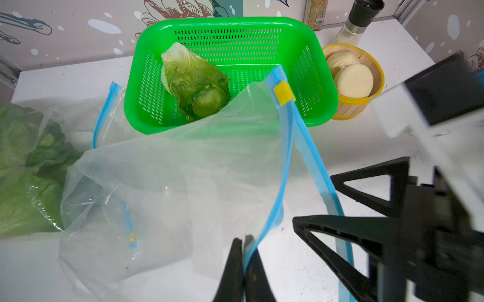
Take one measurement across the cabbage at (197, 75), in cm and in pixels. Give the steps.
True span ~ 9.9 cm
Opposite edges: (174, 97), (211, 63)
Span in pixels = sqrt((211 - 174)**2 + (97 - 63)**2) = 50 px
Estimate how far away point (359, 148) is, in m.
0.380
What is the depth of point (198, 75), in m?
0.309
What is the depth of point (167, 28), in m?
0.367
